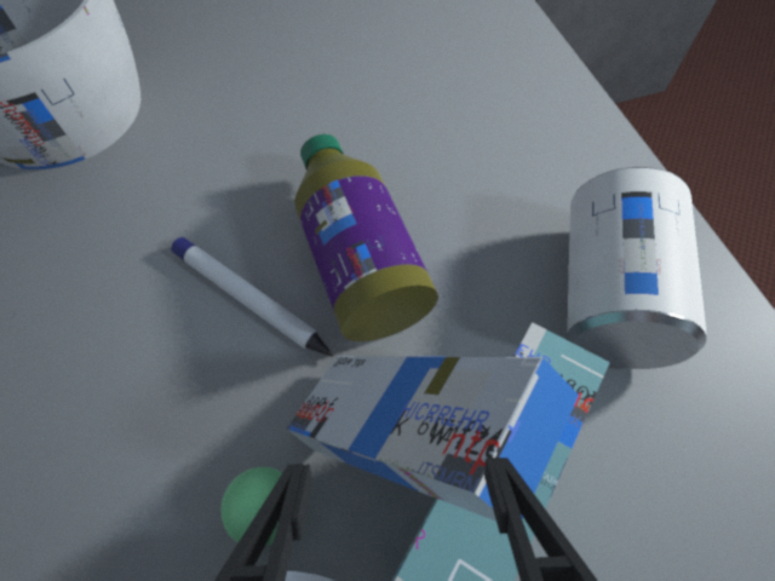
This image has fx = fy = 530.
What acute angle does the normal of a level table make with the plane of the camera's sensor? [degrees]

61°

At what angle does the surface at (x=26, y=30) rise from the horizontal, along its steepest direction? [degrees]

80°

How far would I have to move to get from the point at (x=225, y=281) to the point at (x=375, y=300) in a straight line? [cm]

11.8 centimeters

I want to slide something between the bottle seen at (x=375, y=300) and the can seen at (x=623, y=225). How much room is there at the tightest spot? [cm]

8.0 centimeters

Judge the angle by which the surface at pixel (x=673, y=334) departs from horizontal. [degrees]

90°

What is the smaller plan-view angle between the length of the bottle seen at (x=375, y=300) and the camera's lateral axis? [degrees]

69°

